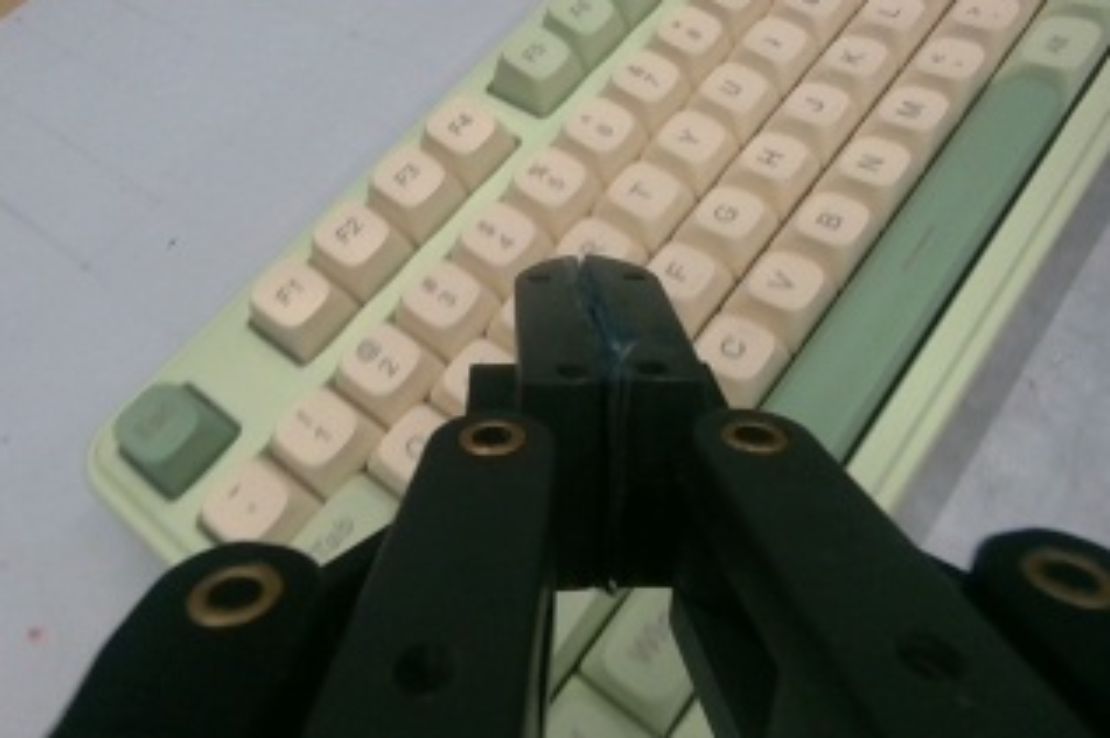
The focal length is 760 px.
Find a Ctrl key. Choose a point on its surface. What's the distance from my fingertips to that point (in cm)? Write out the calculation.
Where the fingertips would meet: at (573, 338), depth ≈ 10.8 cm
Ctrl key: at (176, 431), depth ≈ 15.1 cm
Ahead = object depth - fingertip depth = 15.1 - 10.8 = 4.3 cm
Right of the fingertips ≈ -7.7 cm
Down from the fingertips ≈ 1.7 cm
Distance = √(ahead² + right² + down²) = √(4.3² + (-7.7)² + 1.7²) = 9.0 cm
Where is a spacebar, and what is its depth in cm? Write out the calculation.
Location: (845, 369)
Edges: (888, 228), (960, 277)
Span in the image = √((960 - 888)² + (277 - 228)²) = 87 px
True span ≈ 1.7 cm
Depth = focal length × true span / span in the image = 760 × 1.7 / 87 = 14.9 cm
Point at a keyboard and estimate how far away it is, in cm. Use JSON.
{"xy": [810, 127], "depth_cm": 17.3}
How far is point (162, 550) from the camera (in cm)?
15.0
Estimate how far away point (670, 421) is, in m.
0.084
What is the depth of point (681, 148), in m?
0.174
